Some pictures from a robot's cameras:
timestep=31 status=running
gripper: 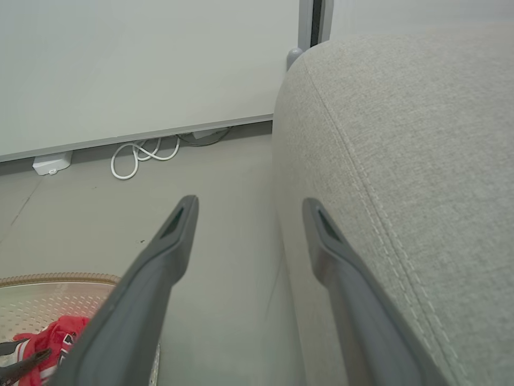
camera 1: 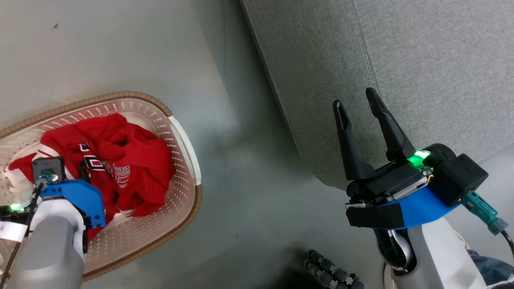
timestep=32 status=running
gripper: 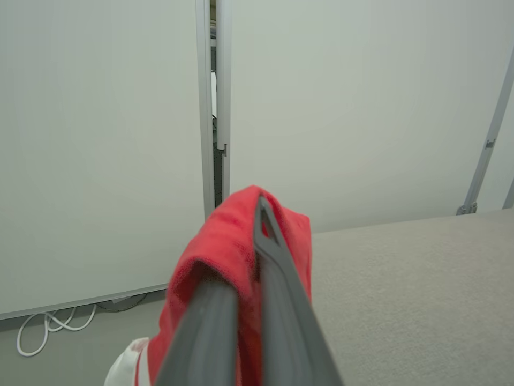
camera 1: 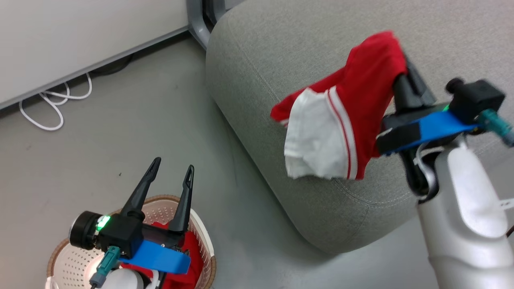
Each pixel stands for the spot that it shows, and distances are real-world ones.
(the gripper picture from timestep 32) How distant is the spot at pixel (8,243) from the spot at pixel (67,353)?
Roughly 31.7 centimetres
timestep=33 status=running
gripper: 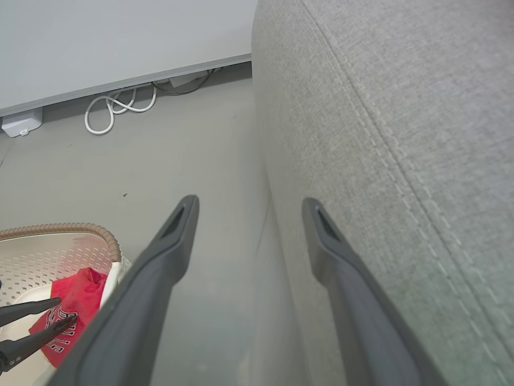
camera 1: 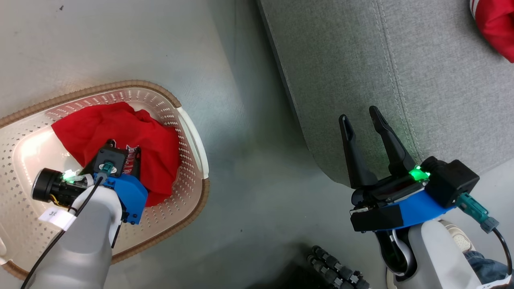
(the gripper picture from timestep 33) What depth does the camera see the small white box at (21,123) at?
Roughly 65.7 centimetres
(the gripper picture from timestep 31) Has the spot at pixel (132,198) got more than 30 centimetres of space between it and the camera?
Yes
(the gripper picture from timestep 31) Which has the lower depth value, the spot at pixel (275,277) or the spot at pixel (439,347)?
The spot at pixel (439,347)
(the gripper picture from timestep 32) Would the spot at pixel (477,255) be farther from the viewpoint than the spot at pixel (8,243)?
No
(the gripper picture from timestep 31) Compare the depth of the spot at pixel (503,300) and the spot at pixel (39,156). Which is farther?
The spot at pixel (39,156)
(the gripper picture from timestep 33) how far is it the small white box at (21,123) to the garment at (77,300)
Roughly 63.0 centimetres
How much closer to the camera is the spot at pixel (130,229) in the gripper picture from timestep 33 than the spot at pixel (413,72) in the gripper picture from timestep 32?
29.0 centimetres
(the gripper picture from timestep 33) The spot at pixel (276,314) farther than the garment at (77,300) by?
Roughly 8.9 centimetres
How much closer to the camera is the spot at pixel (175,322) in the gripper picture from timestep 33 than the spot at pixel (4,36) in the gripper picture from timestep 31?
9.2 centimetres
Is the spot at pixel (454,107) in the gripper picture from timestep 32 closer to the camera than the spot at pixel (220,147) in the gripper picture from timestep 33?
No
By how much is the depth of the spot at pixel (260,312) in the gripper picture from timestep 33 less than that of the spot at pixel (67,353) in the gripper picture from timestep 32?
25.8 centimetres
